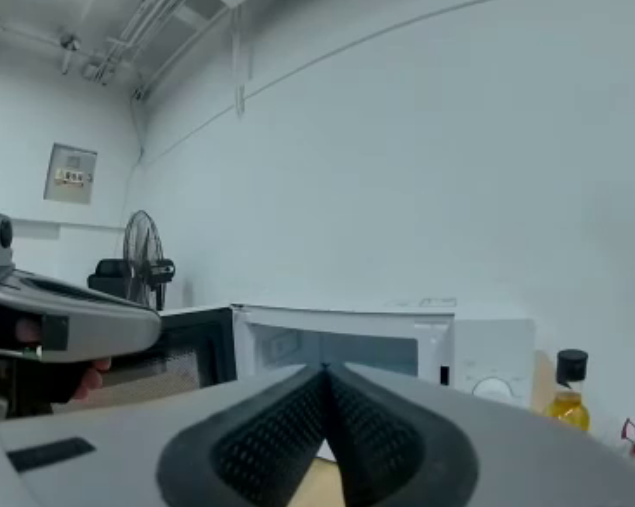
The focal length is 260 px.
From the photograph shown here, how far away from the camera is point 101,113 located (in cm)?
200.1

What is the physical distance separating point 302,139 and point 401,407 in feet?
4.100

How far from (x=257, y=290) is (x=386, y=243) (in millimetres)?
704

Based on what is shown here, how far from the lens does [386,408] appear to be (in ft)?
0.245

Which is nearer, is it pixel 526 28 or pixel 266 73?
pixel 526 28

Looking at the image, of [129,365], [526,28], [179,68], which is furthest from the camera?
[179,68]

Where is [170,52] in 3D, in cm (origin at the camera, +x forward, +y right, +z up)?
(183.2, -136.7, 178.5)

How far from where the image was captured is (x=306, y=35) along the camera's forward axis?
1.207 metres

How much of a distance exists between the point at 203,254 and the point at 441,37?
1.710 metres

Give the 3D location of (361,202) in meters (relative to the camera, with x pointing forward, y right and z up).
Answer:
(1.001, 0.173, 0.199)

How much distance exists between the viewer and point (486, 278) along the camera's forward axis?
75.2 cm

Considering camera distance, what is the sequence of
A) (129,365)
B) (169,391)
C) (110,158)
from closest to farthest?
(129,365) < (169,391) < (110,158)

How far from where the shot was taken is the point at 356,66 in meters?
1.025

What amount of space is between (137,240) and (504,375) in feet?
5.890

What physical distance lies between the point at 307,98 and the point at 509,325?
1294 mm

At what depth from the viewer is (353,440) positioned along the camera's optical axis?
9.0 centimetres

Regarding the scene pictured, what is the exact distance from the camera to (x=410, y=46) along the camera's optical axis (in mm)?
883

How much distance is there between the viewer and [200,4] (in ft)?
4.717

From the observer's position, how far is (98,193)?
208.3 centimetres

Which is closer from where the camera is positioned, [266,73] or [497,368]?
[497,368]

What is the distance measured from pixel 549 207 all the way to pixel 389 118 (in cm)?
66.4

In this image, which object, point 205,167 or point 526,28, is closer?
point 526,28

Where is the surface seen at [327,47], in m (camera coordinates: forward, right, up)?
(1.121, 0.039, 1.058)
